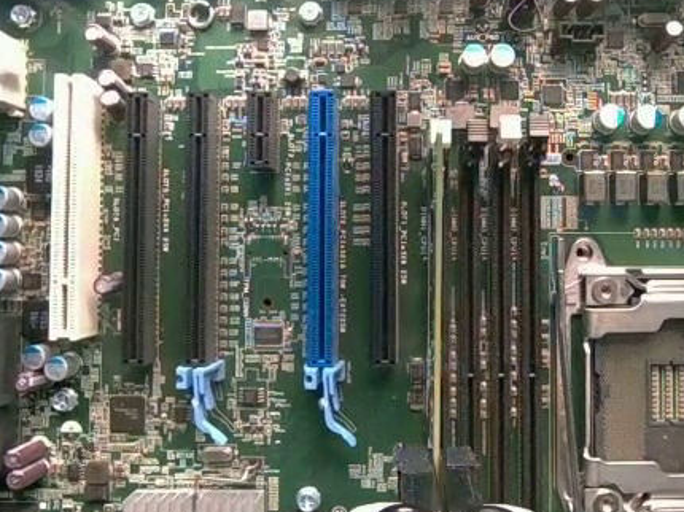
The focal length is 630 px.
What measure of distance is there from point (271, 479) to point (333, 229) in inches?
3.44

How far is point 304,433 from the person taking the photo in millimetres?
217

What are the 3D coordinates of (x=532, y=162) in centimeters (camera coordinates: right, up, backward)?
(6.3, 3.1, -20.3)

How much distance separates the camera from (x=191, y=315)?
0.212 m

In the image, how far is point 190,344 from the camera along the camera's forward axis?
0.689ft

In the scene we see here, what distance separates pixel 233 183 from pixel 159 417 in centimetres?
8.3

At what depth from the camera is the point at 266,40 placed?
21.8cm

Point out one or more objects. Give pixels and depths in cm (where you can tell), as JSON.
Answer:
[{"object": "CPU socket", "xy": [670, 393], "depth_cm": 20.1}, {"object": "ram", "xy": [436, 315]}]

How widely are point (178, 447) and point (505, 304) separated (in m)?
0.121

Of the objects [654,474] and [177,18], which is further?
[177,18]

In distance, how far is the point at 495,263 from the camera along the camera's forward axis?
0.208m

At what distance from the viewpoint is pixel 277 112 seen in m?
0.215

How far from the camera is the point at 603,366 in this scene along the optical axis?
0.666 feet

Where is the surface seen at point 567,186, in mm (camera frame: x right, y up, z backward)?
(77, 24, -207)

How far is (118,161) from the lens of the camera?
0.732 feet

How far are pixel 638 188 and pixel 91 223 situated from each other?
184 millimetres

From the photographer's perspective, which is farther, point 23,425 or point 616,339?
point 23,425
